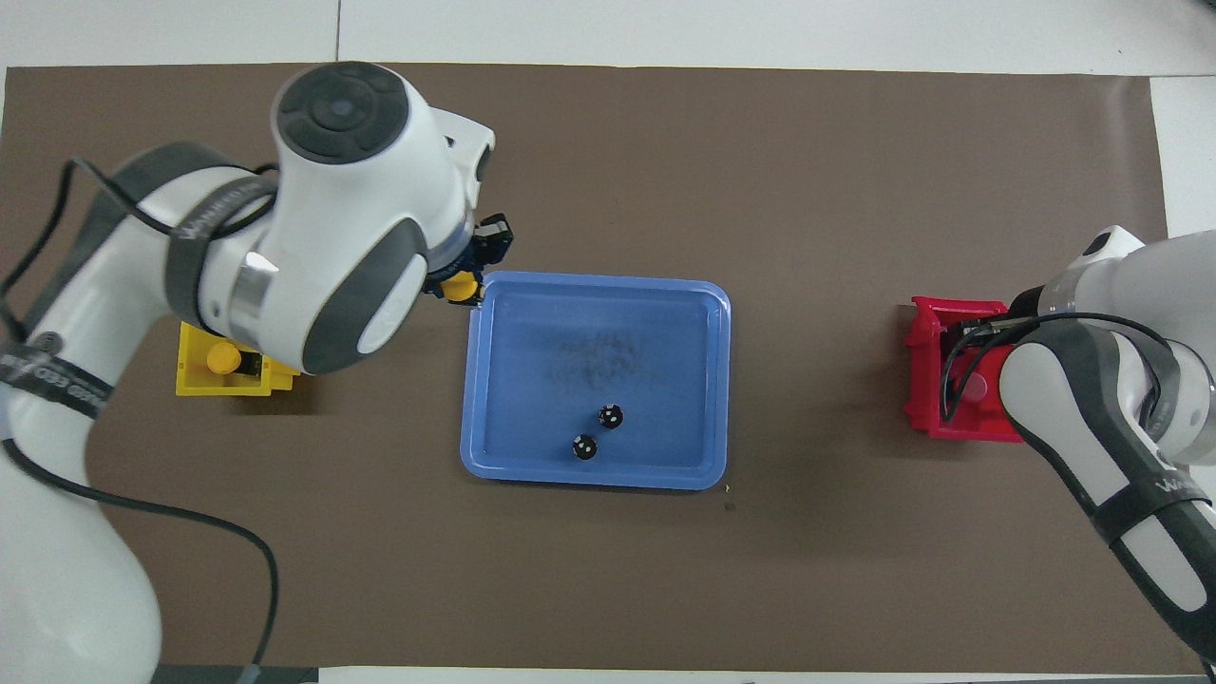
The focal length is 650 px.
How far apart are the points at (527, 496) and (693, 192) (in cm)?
46.0
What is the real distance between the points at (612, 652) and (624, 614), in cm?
4.9
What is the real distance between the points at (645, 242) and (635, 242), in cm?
1.4
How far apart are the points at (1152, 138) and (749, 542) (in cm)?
77.7
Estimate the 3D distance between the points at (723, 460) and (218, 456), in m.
0.645
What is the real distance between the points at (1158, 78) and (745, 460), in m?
0.780
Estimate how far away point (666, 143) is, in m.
0.887
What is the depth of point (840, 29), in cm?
90.9
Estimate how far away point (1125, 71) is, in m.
0.897
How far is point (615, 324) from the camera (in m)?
0.855
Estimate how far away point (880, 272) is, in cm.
87.2
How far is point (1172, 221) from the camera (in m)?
0.876
